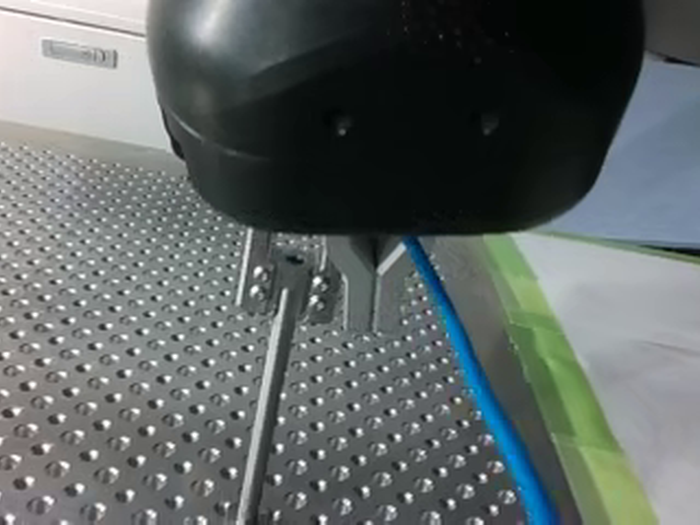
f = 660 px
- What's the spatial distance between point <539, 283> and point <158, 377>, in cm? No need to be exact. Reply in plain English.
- From point <539, 283> to point <158, 377> it is 34 centimeters.
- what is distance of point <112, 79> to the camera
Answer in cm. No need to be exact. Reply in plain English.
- Relative to the camera, point <112, 79> sits at a depth of 106 centimeters.
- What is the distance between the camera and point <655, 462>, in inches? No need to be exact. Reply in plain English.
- The distance between the lens and point <655, 462> is 15 inches.
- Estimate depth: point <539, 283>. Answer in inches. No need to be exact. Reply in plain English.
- In this image, the depth of point <539, 283> is roughly 22 inches.
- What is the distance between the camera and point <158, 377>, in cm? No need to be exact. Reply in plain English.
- Relative to the camera, point <158, 377> sits at a depth of 34 centimeters.
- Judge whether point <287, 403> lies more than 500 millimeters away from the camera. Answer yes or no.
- No
